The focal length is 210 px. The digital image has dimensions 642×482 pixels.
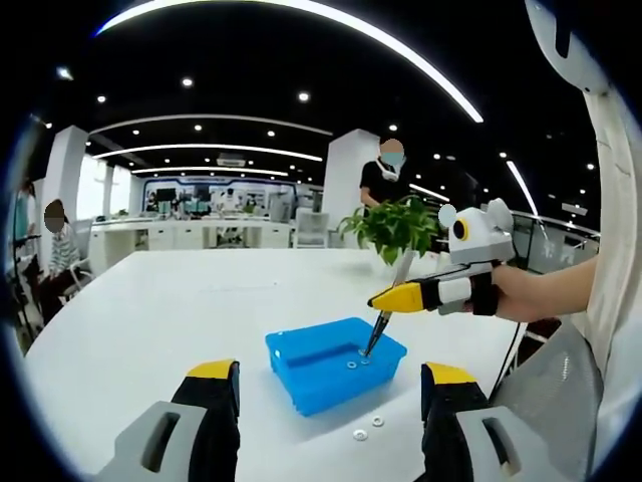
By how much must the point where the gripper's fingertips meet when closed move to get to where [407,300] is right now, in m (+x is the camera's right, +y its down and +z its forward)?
(0.066, -0.023, 0.071)

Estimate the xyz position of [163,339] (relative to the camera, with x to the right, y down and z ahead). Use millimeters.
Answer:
(-298, 135, 263)

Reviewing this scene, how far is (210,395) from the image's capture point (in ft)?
0.205

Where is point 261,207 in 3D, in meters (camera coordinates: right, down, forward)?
(-1.807, -1.386, 4.996)

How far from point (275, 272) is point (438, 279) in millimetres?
633

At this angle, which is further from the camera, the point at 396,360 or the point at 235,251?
the point at 235,251

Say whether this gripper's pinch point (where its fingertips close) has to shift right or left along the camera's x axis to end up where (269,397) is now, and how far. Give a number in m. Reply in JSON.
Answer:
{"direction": "left", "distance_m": 0.084}

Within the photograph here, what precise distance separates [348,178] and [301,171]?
2244mm

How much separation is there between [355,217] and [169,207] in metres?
5.372

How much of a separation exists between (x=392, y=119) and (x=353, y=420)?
12.156 feet

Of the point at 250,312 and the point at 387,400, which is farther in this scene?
the point at 250,312

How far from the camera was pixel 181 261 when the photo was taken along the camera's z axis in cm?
71.2

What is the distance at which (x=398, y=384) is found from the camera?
264mm

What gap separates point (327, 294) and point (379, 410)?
1.288ft

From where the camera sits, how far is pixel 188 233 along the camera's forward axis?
2.115 meters

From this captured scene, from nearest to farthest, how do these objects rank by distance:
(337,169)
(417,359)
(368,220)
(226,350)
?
(226,350) < (417,359) < (368,220) < (337,169)

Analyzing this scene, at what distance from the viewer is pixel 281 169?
4.908 metres

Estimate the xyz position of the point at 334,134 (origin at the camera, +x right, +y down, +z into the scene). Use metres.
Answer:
(0.028, -2.514, 3.608)

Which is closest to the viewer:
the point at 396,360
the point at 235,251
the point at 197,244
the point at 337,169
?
the point at 396,360

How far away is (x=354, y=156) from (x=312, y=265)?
9.597ft

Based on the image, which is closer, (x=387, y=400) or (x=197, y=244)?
(x=387, y=400)

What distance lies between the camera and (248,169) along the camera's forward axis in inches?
184.72

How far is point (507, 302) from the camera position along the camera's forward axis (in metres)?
0.183

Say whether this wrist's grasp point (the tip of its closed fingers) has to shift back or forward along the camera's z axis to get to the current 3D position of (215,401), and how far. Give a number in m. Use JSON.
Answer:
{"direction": "back", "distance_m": 0.056}

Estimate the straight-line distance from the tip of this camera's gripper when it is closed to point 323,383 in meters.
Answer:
0.177

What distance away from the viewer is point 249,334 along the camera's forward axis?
349 millimetres

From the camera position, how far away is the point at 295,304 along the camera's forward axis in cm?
50.2
